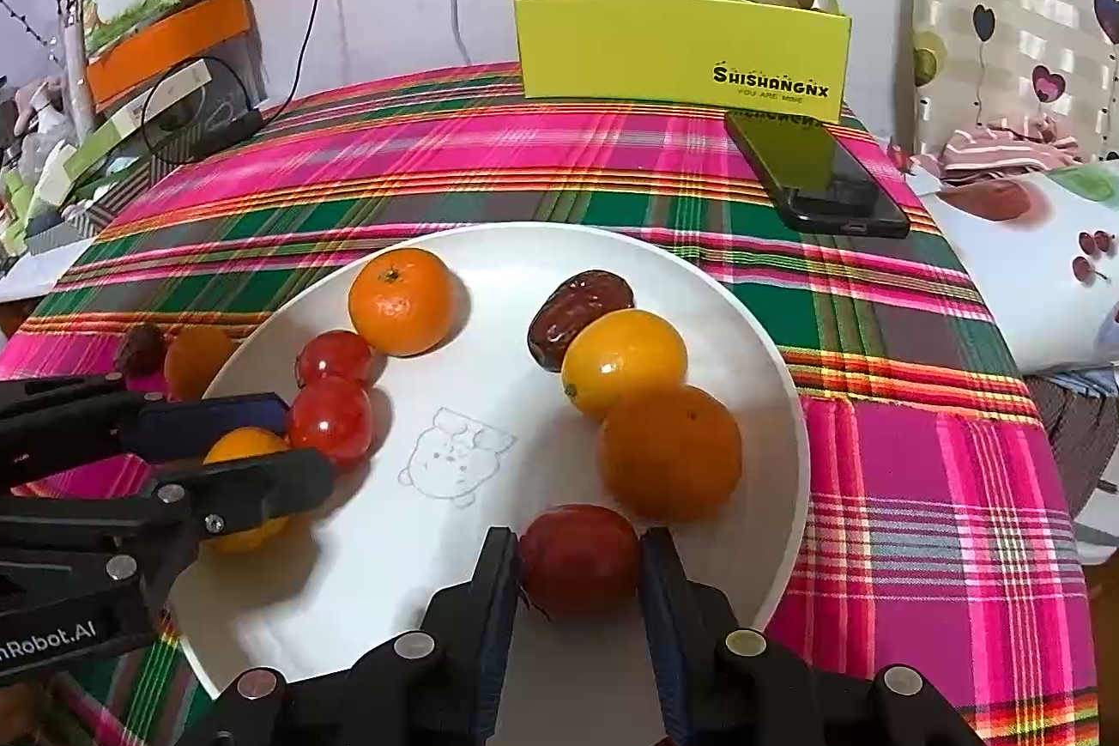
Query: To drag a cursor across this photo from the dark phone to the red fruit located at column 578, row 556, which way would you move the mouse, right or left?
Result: left
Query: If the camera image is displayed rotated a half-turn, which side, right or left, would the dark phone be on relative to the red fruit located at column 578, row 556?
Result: left
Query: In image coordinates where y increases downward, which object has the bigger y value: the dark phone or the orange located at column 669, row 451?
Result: the orange
